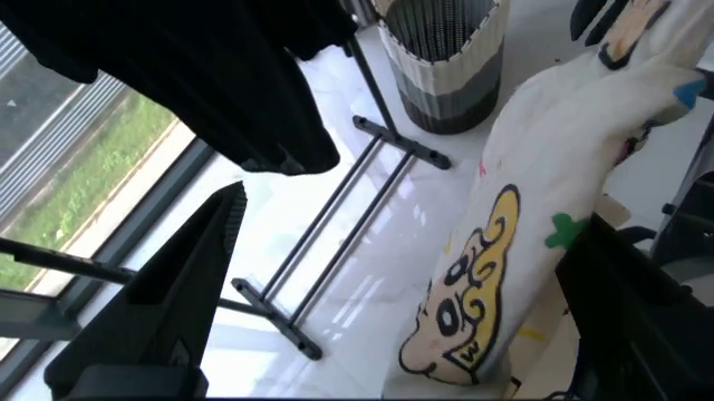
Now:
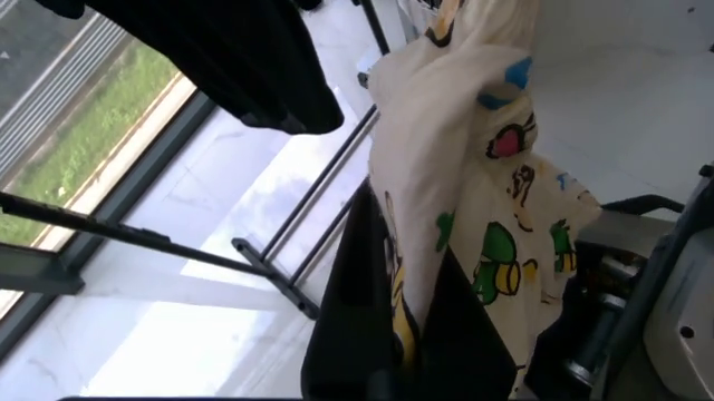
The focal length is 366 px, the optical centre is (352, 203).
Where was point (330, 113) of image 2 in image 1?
[327, 153]
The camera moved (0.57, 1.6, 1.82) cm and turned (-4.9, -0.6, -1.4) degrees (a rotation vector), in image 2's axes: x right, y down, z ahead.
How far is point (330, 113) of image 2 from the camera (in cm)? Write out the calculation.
Match in image 1: (327, 153)
Lens distortion: small
Without the rotation = (327, 153) rotated by (4.9, 0.6, 1.4) degrees = (332, 120)
Disparity in y = 120 − 113 = 7 px, too small to triangulate
Estimated depth ≈ 93.5 cm
